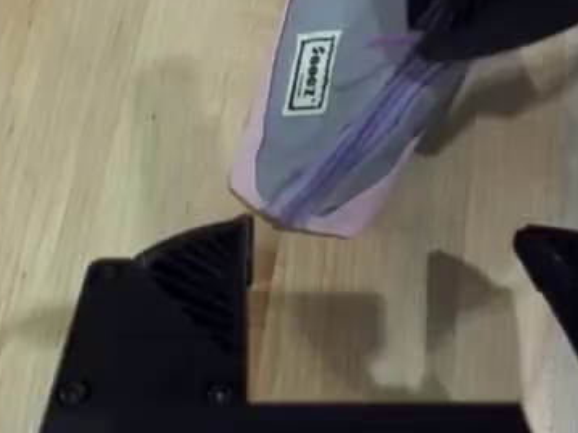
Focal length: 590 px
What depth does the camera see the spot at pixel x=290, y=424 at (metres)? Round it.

0.11 m.

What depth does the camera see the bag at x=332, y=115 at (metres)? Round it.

0.24 m.

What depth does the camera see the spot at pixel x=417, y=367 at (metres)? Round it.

0.28 m.

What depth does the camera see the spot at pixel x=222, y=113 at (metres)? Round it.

0.30 m.

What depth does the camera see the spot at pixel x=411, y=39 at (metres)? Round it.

0.22 m.

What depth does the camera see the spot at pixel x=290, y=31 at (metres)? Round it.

0.26 m.

